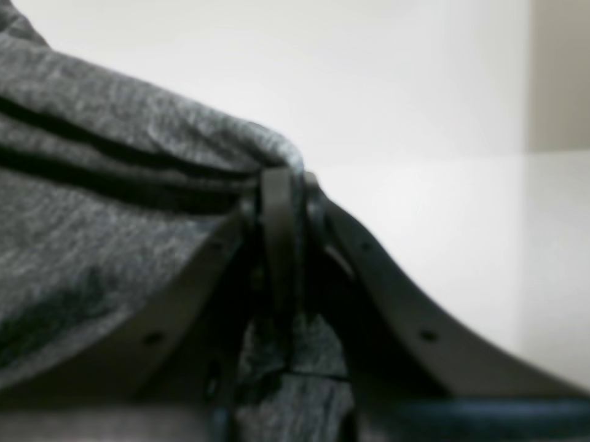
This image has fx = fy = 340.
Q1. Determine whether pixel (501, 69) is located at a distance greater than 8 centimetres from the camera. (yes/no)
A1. yes

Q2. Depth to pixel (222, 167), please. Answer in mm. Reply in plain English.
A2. The camera is separated from pixel (222, 167) by 135 millimetres.

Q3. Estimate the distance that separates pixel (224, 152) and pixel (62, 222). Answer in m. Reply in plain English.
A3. Measured in 3D, the distance from pixel (224, 152) to pixel (62, 222) is 0.069 metres.

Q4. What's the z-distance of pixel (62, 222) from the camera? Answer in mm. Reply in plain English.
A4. From where the picture was taken, pixel (62, 222) is about 133 millimetres away.

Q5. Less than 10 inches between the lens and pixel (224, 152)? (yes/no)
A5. yes

